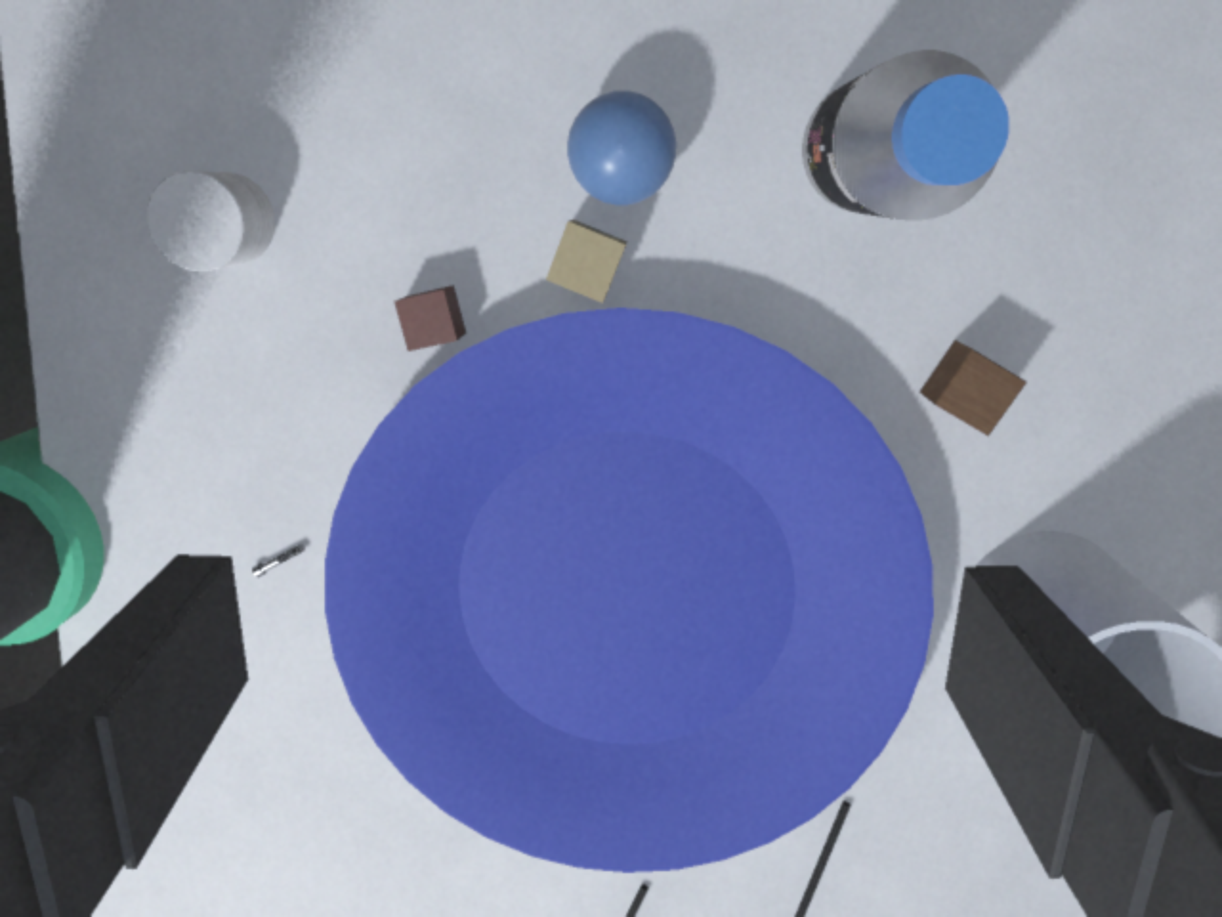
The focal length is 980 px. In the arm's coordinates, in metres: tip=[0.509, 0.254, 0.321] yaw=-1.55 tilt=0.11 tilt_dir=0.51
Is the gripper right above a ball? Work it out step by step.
Ball: at (621, 148)
Where the gripper would land: (640, 328)
Offset right in the image ≈ -0.009 m
Offset up in the image ≈ 0.070 m
Image right, in the arm's axes = (cos(yaw), sin(yaw)) = (cos(-1.55), sin(-1.55)) = (0.021, -1.000)
Image up, in the arm's axes = (-sin(yaw), cos(yaw)) = (1.000, 0.021)
Move = offset right × image right + offset up × image up = -0.009 × (0.021, -1.000) + 0.070 × (1.000, 0.021) = (0.070, 0.010) m
Goal = tip + move = (0.509, 0.254) + (0.070, 0.010) = (0.579, 0.264) m
Distance to move = √(0.070² + 0.010²) = 0.071 m
Lined up (within 0.02 m)? 0.071 ≥ 0.02, so no
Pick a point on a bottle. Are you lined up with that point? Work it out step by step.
Bottle: at (907, 138)
Where the gripper would land: (640, 328)
Offset right in the image ≈ 0.076 m
Offset up in the image ≈ 0.070 m
Image right, in the arm's axes = (cos(yaw), sin(yaw)) = (cos(-1.55), sin(-1.55)) = (0.021, -1.000)
Image up, in the arm's axes = (-sin(yaw), cos(yaw)) = (1.000, 0.021)
Move = offset right × image right + offset up × image up = 0.076 × (0.021, -1.000) + 0.070 × (1.000, 0.021) = (0.072, -0.075) m
Goal = tip + move = (0.509, 0.254) + (0.072, -0.075) = (0.581, 0.179) m
Distance to move = √(0.072² + (-0.075)²) = 0.104 m
Lined up (within 0.02 m)? 0.104 ≥ 0.02, so no
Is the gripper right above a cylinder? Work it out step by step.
Cylinder: at (210, 220)
Where the gripper would land: (640, 328)
Offset right in the image ≈ -0.170 m
Offset up in the image ≈ 0.042 m
Image right, in the arm's axes = (cos(yaw), sin(yaw)) = (cos(-1.55), sin(-1.55)) = (0.021, -1.000)
Image up, in the arm's axes = (-sin(yaw), cos(yaw)) = (1.000, 0.021)
Move = offset right × image right + offset up × image up = -0.170 × (0.021, -1.000) + 0.042 × (1.000, 0.021) = (0.038, 0.171) m
Goal = tip + move = (0.509, 0.254) + (0.038, 0.171) = (0.547, 0.425) m
Distance to move = √(0.038² + 0.171²) = 0.175 m
Lined up (within 0.02 m)? 0.175 ≥ 0.02, so no
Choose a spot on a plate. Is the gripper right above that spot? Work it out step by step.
Plate: at (629, 591)
Where the gripper would land: (640, 328)
Offset right in the image ≈ -0.004 m
Offset up in the image ≈ -0.124 m
Image right, in the arm's axes = (cos(yaw), sin(yaw)) = (cos(-1.55), sin(-1.55)) = (0.021, -1.000)
Image up, in the arm's axes = (-sin(yaw), cos(yaw)) = (1.000, 0.021)
Move = offset right × image right + offset up × image up = -0.004 × (0.021, -1.000) + (-0.124) × (1.000, 0.021) = (-0.124, 0.001) m
Goal = tip + move = (0.509, 0.254) + (-0.124, 0.001) = (0.385, 0.255) m
Distance to move = √((-0.124)² + 0.001²) = 0.124 m
Lined up (within 0.02 m)? 0.124 ≥ 0.02, so no
